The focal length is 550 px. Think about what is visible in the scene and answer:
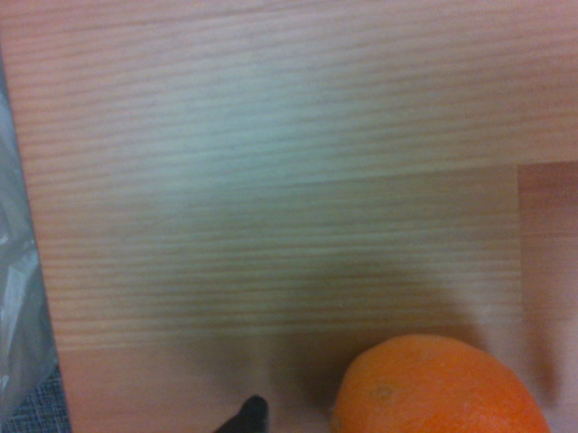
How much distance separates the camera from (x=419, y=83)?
0.131 meters

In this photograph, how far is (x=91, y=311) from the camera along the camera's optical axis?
0.146 meters

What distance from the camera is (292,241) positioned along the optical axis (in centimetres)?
14.0

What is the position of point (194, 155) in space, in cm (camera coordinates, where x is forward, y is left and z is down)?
(13.9, 2.4, -1.4)

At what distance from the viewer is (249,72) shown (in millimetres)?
135

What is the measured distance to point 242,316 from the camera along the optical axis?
0.471 feet

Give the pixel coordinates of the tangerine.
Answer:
(442, 389)

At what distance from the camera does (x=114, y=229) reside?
14.2cm

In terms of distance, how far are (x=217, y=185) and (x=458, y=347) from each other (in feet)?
0.231

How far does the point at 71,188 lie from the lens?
0.143 metres

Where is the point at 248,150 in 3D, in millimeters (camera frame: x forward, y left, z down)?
(138, 10, -16)

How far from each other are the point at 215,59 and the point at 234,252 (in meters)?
0.048

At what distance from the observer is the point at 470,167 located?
13.4 cm

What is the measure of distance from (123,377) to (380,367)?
0.070 metres

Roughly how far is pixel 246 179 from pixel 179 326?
0.141ft
